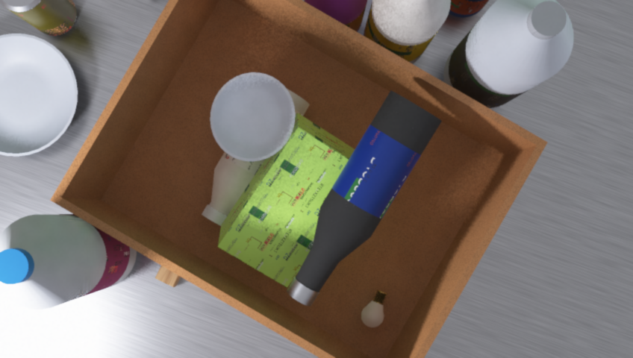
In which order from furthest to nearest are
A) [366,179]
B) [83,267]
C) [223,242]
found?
[223,242], [366,179], [83,267]

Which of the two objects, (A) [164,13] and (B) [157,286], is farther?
(B) [157,286]

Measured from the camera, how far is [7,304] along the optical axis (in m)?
1.05

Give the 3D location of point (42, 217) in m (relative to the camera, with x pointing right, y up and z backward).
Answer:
(-0.252, -0.035, -0.820)

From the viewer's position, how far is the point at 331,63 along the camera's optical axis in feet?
3.49

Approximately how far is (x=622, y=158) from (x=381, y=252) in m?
0.31

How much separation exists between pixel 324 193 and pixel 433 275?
196mm

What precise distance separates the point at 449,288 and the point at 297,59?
0.34 metres

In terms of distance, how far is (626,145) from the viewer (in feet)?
3.49

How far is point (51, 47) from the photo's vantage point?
103.5 centimetres

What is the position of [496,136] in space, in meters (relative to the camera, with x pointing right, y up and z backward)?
(0.194, 0.046, -0.961)

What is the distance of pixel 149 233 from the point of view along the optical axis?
39.83 inches

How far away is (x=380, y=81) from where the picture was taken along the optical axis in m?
1.04

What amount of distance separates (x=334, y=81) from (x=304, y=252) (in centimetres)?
22.3

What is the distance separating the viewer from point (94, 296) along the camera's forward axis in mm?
1054

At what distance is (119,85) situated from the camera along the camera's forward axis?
0.89 m

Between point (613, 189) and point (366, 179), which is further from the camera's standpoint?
point (613, 189)

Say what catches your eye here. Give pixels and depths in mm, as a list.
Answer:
- bowl [252,116]: 962 mm
- box [285,203]: 943 mm
